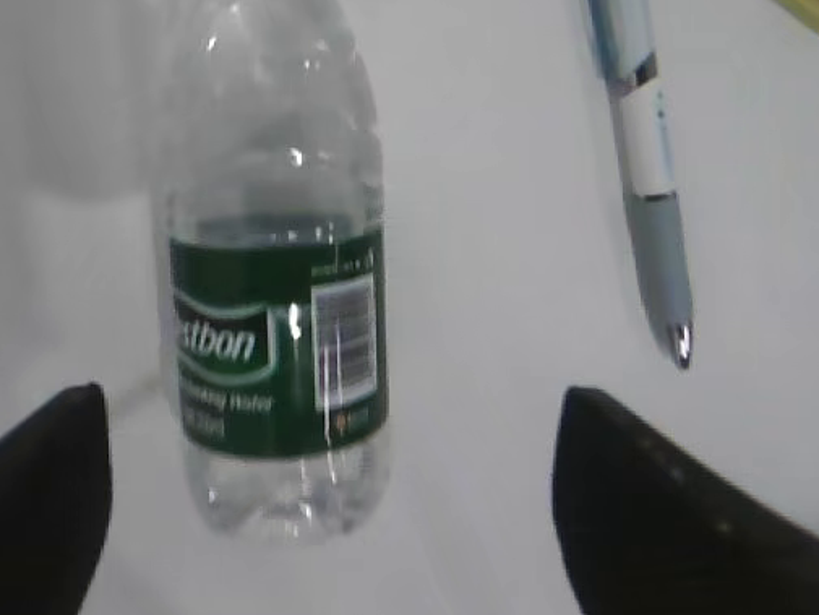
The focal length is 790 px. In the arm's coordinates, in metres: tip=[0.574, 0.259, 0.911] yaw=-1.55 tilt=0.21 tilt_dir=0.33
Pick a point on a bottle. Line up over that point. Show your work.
Bottle: at (270, 171)
Going straight down, the gripper lands at: (342, 306)
Offset right in the picture: about -0.018 m
Offset up in the picture: about 0.033 m
Picture right, in the arm's axes = (cos(yaw), sin(yaw)) = (cos(-1.55), sin(-1.55)) = (0.021, -1.000)
Picture up, in the arm's axes = (-sin(yaw), cos(yaw)) = (1.000, 0.021)
Move = offset right * picture right + offset up * picture up = -0.018 * (0.021, -1.000) + 0.033 * (1.000, 0.021) = (0.033, 0.019) m
Target = tip + move = (0.574, 0.259) + (0.033, 0.019) = (0.607, 0.278) m
Distance to move = sqrt(0.033^2 + 0.019^2) = 0.038 m
Lined up already (within 0.02 m)? 0.038 >= 0.02, so no
